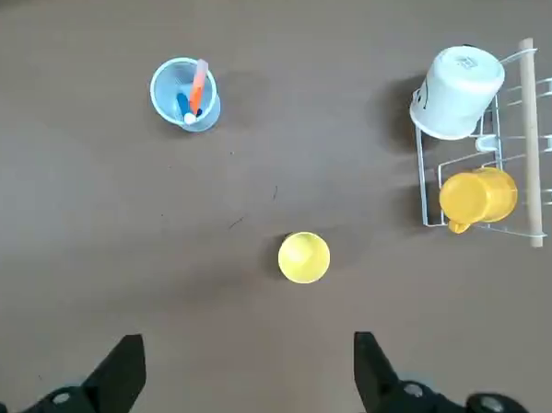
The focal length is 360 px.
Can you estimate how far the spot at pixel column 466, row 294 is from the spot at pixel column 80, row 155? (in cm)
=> Straight line: 69.3 cm.
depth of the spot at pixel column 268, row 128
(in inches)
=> The camera is 23.0 in from the spot at pixel column 268, row 128.
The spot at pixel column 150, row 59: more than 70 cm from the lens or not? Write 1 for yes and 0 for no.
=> 0
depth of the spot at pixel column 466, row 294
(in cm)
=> The spot at pixel column 466, row 294 sits about 61.5 cm away.
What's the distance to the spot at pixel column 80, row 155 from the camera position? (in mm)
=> 580 mm or so.
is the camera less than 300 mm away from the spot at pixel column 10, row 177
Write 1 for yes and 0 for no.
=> 0
